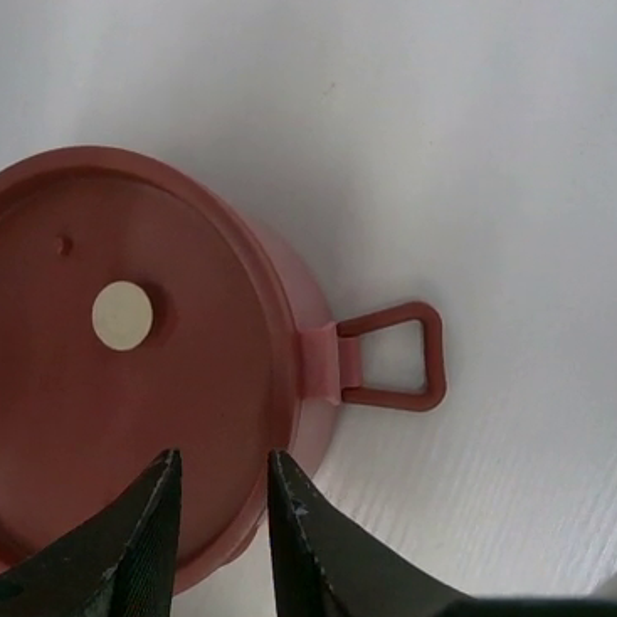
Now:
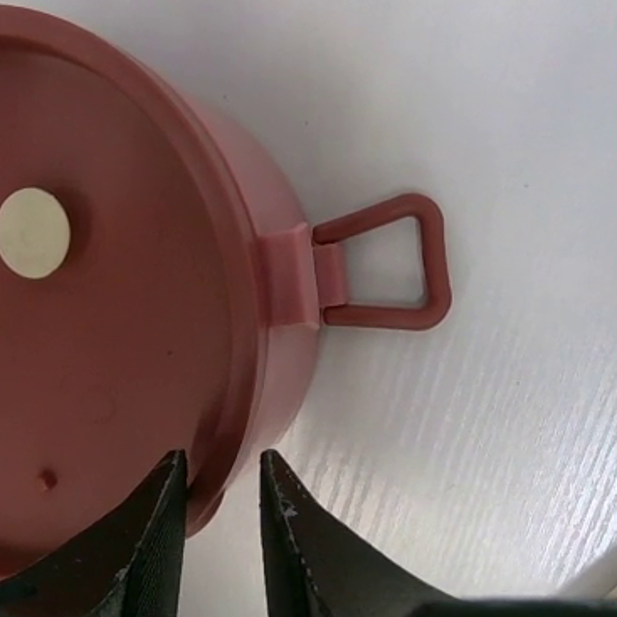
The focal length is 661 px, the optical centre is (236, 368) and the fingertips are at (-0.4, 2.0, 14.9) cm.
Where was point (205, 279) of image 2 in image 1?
[255, 360]
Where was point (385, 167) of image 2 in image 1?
[397, 280]
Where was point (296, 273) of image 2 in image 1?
[324, 359]
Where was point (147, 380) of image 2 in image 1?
[202, 437]
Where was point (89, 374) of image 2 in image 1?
[157, 428]
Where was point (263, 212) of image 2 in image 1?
[301, 310]
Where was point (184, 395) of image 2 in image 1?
[230, 451]
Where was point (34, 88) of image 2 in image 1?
[131, 207]
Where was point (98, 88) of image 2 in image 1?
[182, 213]
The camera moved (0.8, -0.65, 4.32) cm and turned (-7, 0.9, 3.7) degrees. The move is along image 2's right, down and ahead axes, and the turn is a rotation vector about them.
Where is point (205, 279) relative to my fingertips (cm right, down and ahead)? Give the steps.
In image 1: (255, 360)
Lens distortion: small
Corrected for the turn = (255, 360) rotated by (7, -0.9, -3.7) degrees = (242, 278)
Parallax in x = 242 − 205 = 37 px
Pixels from centre = 242 − 236 = 6 px
Depth = (focal length × move right − pixels from centre × move ahead) / parallax = (661 × 0.8 − 6 × 4.32) / 37 = (528.8 − 25.92) / 37 = 502.88 / 37 = 13.6 cm
Right of the camera = (x − centre x) × depth / focal length = (205 − 236) × 13.6 / 661 = -0.6 cm
Down from the camera = (y − centre y) × depth / focal length = (279 − 368) × 13.6 / 661 = -1.8 cm
Offset = (right, down, depth) − fingertips = (-0.6, -1.8, 13.6) − (-0.4, 2.0, 14.9) = (-0.2, -3.8, -1.3) cm
Between the fingers? no
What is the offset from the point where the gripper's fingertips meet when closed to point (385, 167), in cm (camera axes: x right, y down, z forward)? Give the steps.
In image 1: (397, 280)
Lens distortion: small
Corrected for the turn = (397, 280) rotated by (7, -0.9, -3.7) degrees = (381, 186)
Parallax in y = 186 − 167 = 19 px
Pixels from centre = 186 − 368 = -182 px
Depth = (focal length × move down − pixels from centre × move ahead) / parallax = (661 × (-0.65) − (-182) × 4.32) / 19 = (-429.65 − (-786.24)) / 19 = 356.59 / 19 = 18.8 cm
Right of the camera = (x − centre x) × depth / focal length = (385 − 236) × 18.8 / 661 = 4.2 cm
Down from the camera = (y − centre y) × depth / focal length = (167 − 368) × 18.8 / 661 = -5.7 cm
Offset = (right, down, depth) − fingertips = (4.2, -5.7, 18.8) − (-0.4, 2.0, 14.9) = (4.6, -7.7, 3.9) cm
Between the fingers? no
